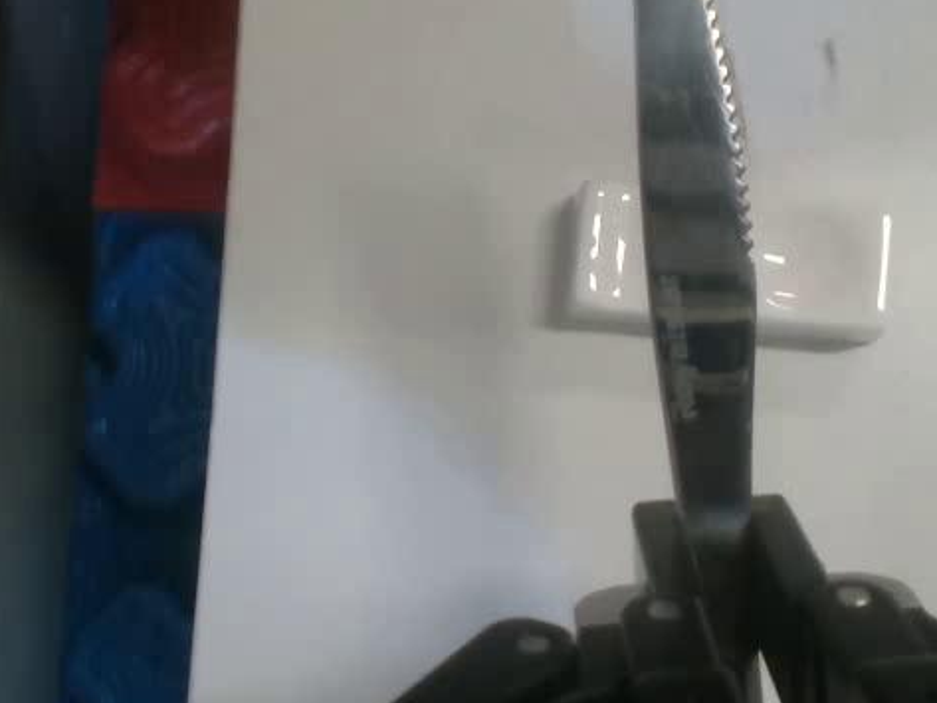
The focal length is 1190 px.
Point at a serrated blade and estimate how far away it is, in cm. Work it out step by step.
Pixel: (702, 276)
Edges: (645, 226), (746, 217)
Apparent size = √((746 − 645)² + (226 − 217)²) = 101 px
Actual size ≈ 1.3 cm
Depth = focal length × actual size / apparent size = 1190 × 1.3 / 101 = 15.3 cm
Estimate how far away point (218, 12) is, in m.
0.533
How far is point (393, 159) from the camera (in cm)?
30.4
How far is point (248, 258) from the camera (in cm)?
30.3
